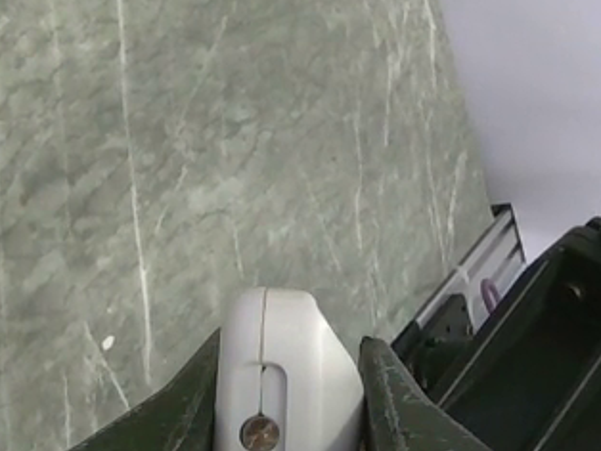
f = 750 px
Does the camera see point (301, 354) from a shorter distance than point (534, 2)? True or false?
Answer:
True
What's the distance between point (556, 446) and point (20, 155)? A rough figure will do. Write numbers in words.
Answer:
Two hundred seventy millimetres
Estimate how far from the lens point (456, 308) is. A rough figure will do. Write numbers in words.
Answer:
Six hundred seventy millimetres
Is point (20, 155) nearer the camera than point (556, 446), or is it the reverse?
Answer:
Point (556, 446)
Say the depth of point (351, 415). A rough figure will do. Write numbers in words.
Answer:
One hundred four millimetres
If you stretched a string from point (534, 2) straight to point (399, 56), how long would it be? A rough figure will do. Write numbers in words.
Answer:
One hundred seventy-five millimetres
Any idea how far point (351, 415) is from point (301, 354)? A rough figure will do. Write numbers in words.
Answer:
Twelve millimetres
